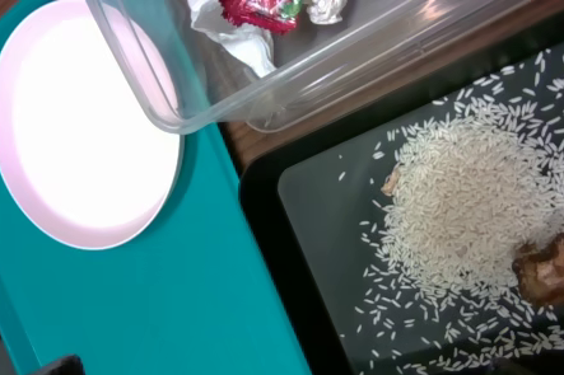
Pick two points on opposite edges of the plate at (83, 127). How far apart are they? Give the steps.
True size ≈ 18.3 cm
Edge pixels: (7, 40), (140, 231)
Apparent size = √((140 − 7)² + (231 − 40)²) = 233 px
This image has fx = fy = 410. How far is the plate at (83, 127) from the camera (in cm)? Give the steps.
Distance from the camera = focal length × true size ÷ apparent size = 410 × 18.3 ÷ 233 = 32.2 cm
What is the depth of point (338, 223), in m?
0.279
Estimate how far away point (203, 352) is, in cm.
33.8
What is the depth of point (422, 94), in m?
0.244
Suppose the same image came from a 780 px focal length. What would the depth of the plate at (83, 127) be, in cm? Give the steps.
Distance from the camera = focal length × true size ÷ apparent size = 780 × 18.3 ÷ 233 = 61.3 cm
